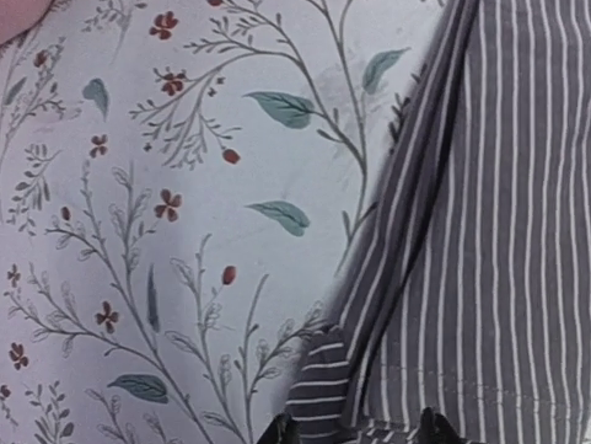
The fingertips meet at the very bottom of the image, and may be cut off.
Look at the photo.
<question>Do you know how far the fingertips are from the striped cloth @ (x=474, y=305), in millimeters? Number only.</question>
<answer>68</answer>
